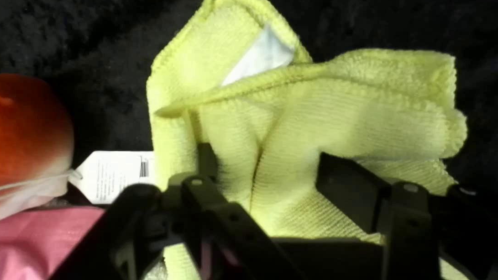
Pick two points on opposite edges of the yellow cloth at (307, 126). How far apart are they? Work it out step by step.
Actual size ≈ 13.9 cm
Edge pixels: (152, 69), (453, 180)
Apparent size = √((453 − 152)² + (180 − 69)²) = 321 px
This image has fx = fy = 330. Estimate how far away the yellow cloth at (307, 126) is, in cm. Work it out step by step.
Distance = focal length × actual size ÷ apparent size = 330 × 13.9 ÷ 321 = 14.3 cm
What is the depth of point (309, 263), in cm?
8.7
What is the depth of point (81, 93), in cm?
20.2
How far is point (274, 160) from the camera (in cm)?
14.4
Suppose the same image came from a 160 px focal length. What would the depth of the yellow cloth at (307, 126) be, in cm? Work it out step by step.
Distance = focal length × actual size ÷ apparent size = 160 × 13.9 ÷ 321 = 6.9 cm
